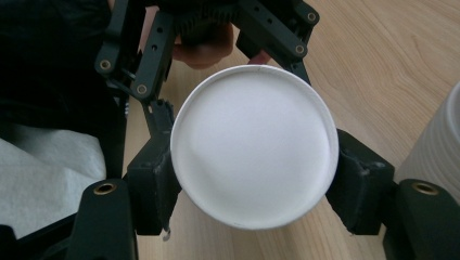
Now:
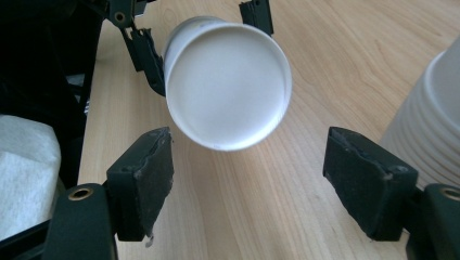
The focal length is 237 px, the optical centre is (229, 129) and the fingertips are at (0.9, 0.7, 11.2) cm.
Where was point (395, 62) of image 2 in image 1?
[435, 60]
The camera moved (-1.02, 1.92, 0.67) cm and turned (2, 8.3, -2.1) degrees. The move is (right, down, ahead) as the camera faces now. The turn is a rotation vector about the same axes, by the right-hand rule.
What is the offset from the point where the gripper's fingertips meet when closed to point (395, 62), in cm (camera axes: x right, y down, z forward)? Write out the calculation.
Match in image 1: (435, 60)
Lens distortion: small
Without the rotation = (435, 60) rotated by (-2, -8.3, 2.1) degrees = (382, 82)
Shift in y = 82 − 62 = 20 px
Pixels from centre = 82 − 129 = -47 px
Depth = (focal length × move down − pixels from centre × move ahead) / shift = (237 × 1.92 − (-47) × 0.67) / 20 = (455.04 − (-31.49)) / 20 = 486.53 / 20 = 24.3 cm
Right of the camera ≈ 17.2 cm
Down from the camera ≈ -7.0 cm
Offset = (right, down, depth) − fingertips = (17.2, -7.0, 24.3) − (0.9, 0.7, 11.2) = (16.3, -7.7, 13.1) cm
Is that point where the fingertips would close? no
